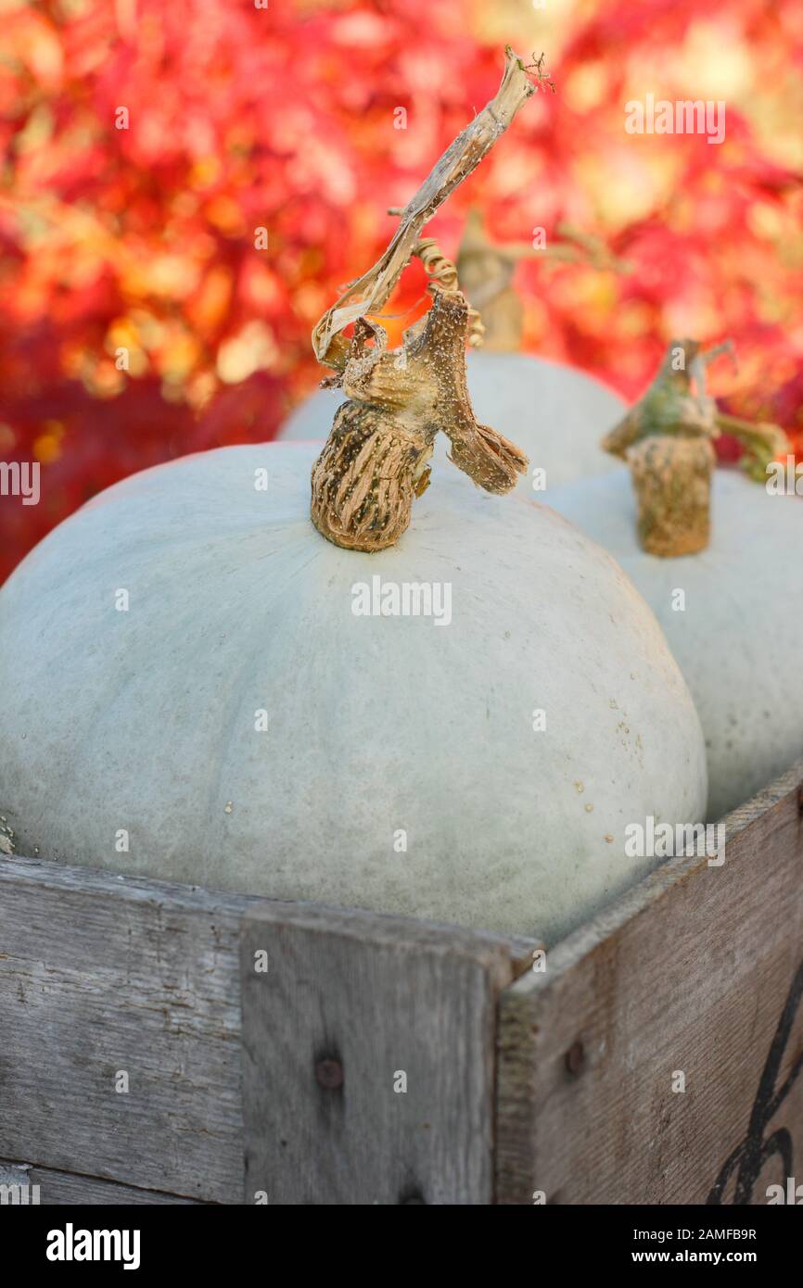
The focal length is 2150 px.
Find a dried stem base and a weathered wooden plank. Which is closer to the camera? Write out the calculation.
Dried stem base: at (403, 432), depth ≈ 81.6 cm
Weathered wooden plank: at (366, 1056), depth ≈ 73.0 cm
Compare the depths: 73.0 < 81.6
Closer to the camera: weathered wooden plank
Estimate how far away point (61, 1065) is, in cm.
78.8
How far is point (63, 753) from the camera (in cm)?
81.7
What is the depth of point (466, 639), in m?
0.813
